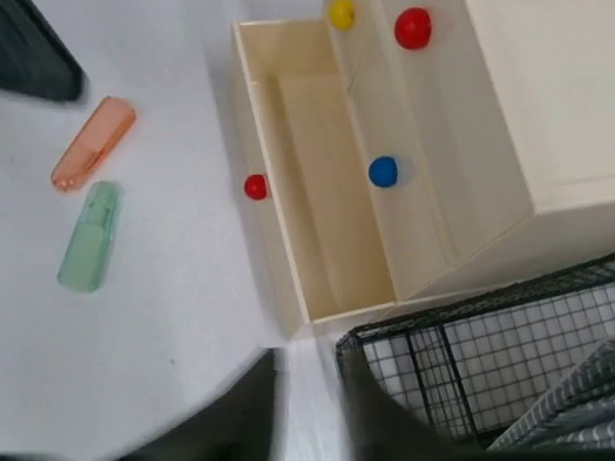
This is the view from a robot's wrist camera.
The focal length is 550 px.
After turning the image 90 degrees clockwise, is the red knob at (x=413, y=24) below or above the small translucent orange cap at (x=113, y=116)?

below

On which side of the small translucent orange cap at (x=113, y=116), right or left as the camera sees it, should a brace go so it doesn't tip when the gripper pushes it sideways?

left

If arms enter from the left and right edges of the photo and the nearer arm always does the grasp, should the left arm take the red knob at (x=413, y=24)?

no

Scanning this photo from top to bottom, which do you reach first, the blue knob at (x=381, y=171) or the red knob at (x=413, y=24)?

the red knob

